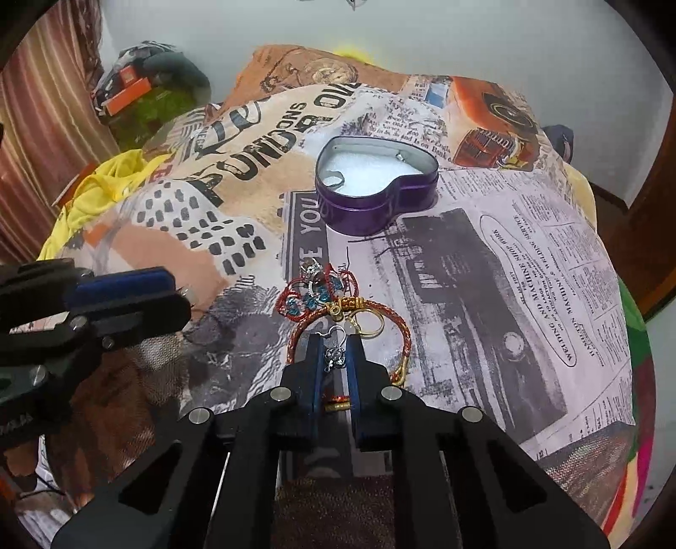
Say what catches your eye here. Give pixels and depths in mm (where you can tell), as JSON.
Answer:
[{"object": "silver hook earring", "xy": [335, 353], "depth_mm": 125}, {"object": "yellow garment", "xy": [97, 190]}, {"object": "gold ring", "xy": [372, 323]}]

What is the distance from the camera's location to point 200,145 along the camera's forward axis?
28.6cm

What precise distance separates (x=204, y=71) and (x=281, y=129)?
153.9 centimetres

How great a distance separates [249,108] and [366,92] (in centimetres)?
16.2

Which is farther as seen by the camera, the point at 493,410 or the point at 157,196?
the point at 157,196

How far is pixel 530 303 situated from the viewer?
126 millimetres

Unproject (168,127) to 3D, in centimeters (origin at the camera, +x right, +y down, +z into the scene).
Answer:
(-69.9, -65.9, 83.2)

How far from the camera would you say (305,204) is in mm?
207

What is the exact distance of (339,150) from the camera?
0.709ft

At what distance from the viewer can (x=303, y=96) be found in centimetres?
29.1

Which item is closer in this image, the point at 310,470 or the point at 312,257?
the point at 310,470

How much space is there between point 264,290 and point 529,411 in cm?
16.0

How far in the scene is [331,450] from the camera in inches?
3.57

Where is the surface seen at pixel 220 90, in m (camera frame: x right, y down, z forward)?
(-0.689, -1.192, 1.218)

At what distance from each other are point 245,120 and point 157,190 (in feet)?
0.625

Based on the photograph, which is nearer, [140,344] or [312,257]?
[140,344]

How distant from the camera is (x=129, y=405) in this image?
0.088 m

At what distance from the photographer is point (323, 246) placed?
178mm
